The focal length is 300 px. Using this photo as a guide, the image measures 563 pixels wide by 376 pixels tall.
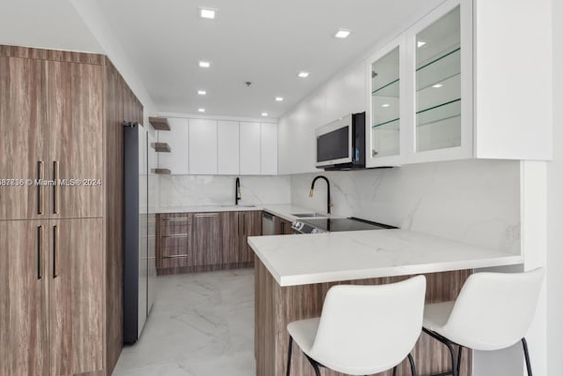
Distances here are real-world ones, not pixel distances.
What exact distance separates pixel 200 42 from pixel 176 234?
2.68 metres

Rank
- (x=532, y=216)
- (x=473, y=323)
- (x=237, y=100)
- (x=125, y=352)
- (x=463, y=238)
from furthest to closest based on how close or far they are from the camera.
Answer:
(x=237, y=100)
(x=125, y=352)
(x=463, y=238)
(x=532, y=216)
(x=473, y=323)

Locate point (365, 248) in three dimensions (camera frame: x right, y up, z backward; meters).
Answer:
(0.47, -0.33, -1.67)

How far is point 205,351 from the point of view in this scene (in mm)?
2255

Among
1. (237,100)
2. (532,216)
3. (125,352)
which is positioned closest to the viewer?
(532,216)

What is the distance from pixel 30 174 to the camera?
1.76m

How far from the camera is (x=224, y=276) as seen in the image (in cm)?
408

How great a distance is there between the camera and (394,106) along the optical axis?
6.45 feet

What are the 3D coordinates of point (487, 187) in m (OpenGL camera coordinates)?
(1.17, 0.01, -1.69)

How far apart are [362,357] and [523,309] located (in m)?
0.74

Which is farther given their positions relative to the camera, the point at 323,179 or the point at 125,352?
the point at 323,179

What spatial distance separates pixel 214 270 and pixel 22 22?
3.53m

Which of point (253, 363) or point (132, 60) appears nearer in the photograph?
point (253, 363)

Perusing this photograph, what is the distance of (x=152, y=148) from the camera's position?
9.59ft

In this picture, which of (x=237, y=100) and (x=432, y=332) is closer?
(x=432, y=332)

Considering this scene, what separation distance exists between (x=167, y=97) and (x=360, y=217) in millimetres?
2708

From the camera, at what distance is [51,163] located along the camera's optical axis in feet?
5.87

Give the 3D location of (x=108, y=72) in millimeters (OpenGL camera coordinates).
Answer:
(-1112, 740, -1899)

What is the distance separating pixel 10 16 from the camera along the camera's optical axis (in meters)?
1.47

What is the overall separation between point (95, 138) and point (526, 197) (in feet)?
8.03

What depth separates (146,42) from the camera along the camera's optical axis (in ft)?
7.27

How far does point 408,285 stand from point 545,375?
3.95 ft

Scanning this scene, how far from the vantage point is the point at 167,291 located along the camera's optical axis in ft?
11.5
